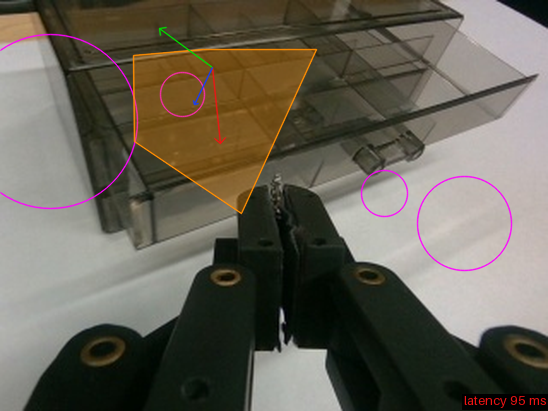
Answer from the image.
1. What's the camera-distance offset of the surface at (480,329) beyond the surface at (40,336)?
2.2 inches.
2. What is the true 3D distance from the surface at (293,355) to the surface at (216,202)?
4.0 inches.
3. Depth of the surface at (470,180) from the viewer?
12.2 inches.
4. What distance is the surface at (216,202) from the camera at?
5.2 inches.
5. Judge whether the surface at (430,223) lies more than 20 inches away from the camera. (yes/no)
No.
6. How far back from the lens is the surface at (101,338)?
2.3 inches.
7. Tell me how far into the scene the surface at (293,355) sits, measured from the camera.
7.5 inches.
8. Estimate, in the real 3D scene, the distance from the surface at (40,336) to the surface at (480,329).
9.4 inches.
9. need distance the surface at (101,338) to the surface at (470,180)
12.4 inches.
